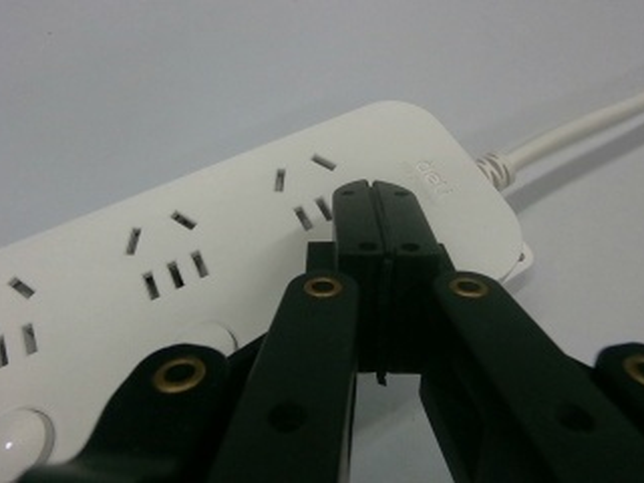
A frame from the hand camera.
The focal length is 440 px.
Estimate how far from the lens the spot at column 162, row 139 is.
about 17.8 cm

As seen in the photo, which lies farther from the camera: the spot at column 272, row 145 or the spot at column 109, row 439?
the spot at column 272, row 145

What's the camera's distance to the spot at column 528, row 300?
about 14.1 cm

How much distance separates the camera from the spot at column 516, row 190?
about 16.2 cm

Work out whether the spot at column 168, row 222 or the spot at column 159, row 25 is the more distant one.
the spot at column 159, row 25

